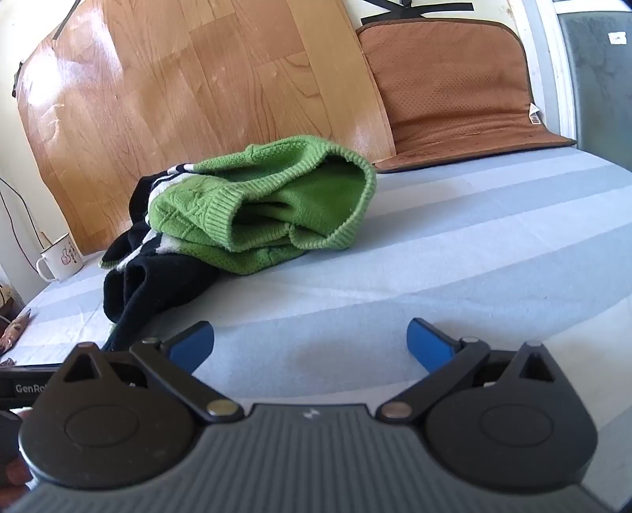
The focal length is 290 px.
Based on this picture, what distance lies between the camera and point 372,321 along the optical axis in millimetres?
161

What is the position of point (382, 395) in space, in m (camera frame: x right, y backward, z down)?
(0.033, -0.119, 0.063)

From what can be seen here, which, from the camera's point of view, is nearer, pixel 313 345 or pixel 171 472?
pixel 171 472

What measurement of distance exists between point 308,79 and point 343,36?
3.71 inches

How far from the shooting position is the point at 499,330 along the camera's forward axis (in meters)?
0.123

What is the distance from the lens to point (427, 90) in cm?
39.8

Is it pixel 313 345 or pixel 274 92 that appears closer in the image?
pixel 313 345

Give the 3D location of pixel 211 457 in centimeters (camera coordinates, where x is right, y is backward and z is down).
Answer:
(-1.8, -4.2, 3.7)

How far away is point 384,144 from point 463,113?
16.1 centimetres

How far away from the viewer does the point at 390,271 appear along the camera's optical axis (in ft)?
0.637

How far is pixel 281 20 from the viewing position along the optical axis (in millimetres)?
359

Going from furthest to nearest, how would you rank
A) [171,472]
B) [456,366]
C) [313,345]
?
[313,345] → [456,366] → [171,472]

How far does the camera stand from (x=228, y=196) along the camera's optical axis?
0.204 m

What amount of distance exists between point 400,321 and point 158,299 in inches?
6.71

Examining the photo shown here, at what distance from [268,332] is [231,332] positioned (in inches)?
1.13

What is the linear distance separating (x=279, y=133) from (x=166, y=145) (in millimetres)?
213

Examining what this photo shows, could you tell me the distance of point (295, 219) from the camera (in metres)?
0.213

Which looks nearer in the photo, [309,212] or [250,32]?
[309,212]

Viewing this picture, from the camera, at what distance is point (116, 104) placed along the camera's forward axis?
0.412 metres

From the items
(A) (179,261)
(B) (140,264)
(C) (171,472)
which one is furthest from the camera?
(A) (179,261)

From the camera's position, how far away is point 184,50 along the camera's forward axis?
378 mm

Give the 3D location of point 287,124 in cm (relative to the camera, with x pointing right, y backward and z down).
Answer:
(-3.7, -45.0, -21.5)

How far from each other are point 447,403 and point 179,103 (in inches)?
21.41
